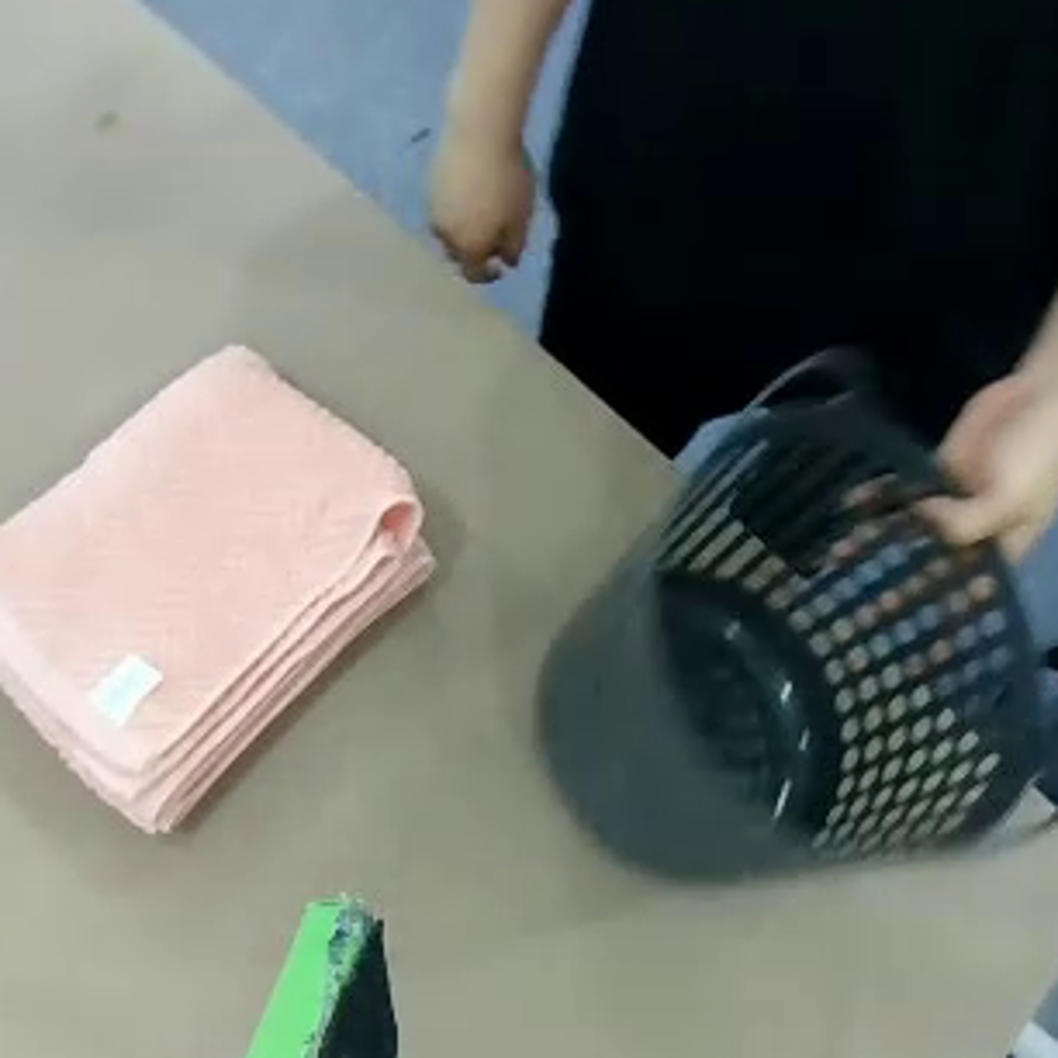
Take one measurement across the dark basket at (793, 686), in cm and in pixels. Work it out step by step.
True size ≈ 25.9 cm
Opposite edges: (614, 844), (951, 547)
Apparent size = sqrt((951 - 614)^2 + (844 - 547)^2) = 449 px
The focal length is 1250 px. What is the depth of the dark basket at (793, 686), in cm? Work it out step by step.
Distance = focal length * true size / apparent size = 1250 * 25.9 / 449 = 72.1 cm
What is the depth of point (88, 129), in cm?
83.8
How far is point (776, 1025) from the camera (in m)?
0.736
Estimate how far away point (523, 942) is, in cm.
71.5
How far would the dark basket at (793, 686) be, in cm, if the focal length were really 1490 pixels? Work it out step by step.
Distance = focal length * true size / apparent size = 1490 * 25.9 / 449 = 85.9 cm
